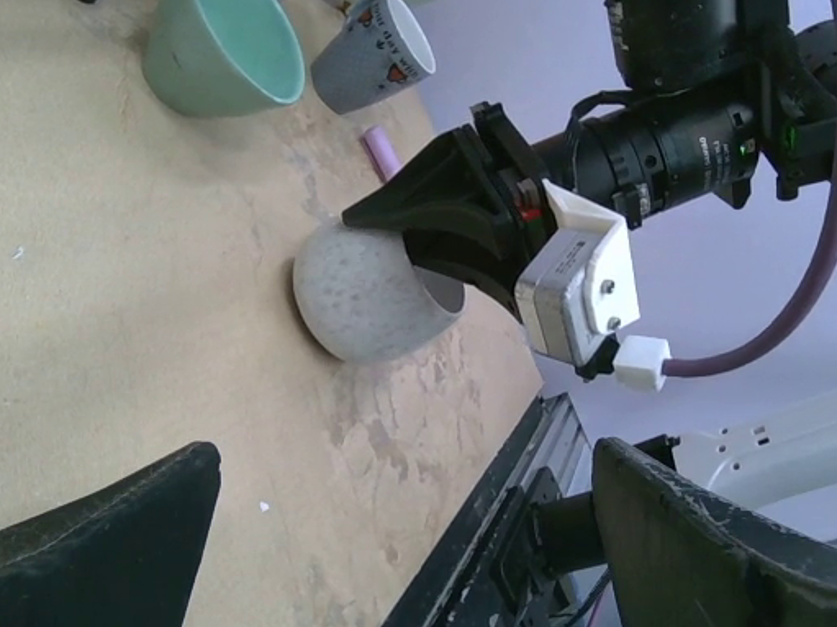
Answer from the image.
Query: Tell me the sideways distance I'd have to cover to line up with the teal cup seen at x=225, y=54. In centimeters, please. Roughly is fine. Use a full sentence.
Result: Laterally, the teal cup seen at x=225, y=54 lies away from the gripper tips by 9 centimeters left.
Query: How far forward of the tool tip is the teal cup seen at x=225, y=54, along the tool axis, in centimeters? Roughly is fine. Use a full sentence.
Result: To be level with the teal cup seen at x=225, y=54, the gripper must still advance 23 centimeters.
